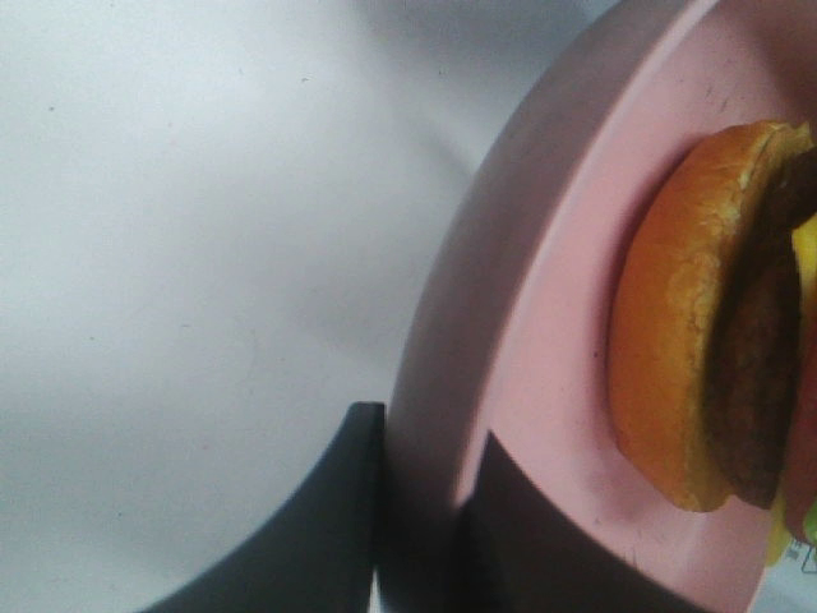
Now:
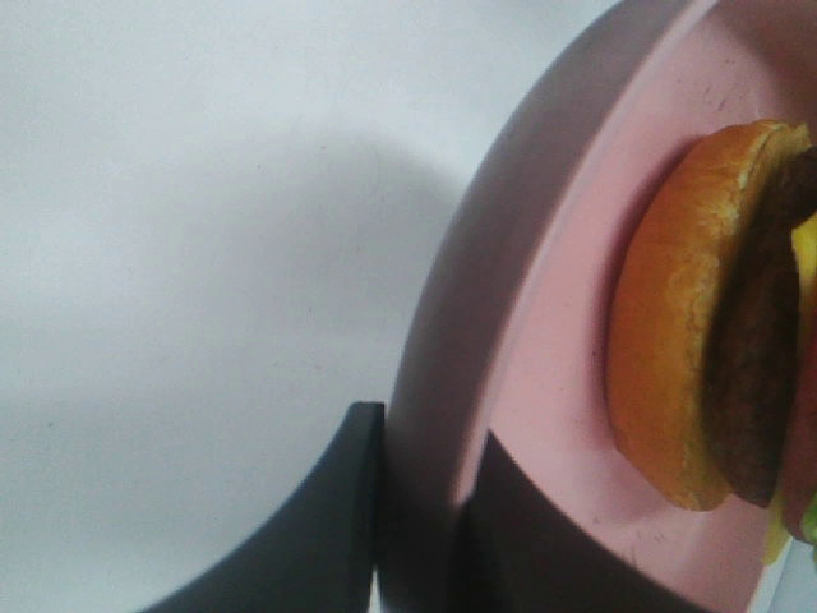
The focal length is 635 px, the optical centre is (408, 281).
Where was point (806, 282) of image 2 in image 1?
moved
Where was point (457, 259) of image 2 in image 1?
moved
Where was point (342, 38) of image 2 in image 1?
[244, 227]
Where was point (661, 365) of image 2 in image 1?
moved
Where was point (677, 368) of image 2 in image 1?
moved
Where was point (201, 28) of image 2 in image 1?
[61, 195]
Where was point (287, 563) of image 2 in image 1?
on the gripper
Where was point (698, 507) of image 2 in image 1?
moved
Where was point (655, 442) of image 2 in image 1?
moved
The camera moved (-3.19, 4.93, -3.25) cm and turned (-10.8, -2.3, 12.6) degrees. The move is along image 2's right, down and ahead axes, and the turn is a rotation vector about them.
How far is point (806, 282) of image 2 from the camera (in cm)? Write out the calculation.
Match in image 1: it moved, so can't triangulate
Depth ≈ 12.1 cm
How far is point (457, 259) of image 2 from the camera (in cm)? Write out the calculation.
Match in image 1: it moved, so can't triangulate
Depth ≈ 8.3 cm
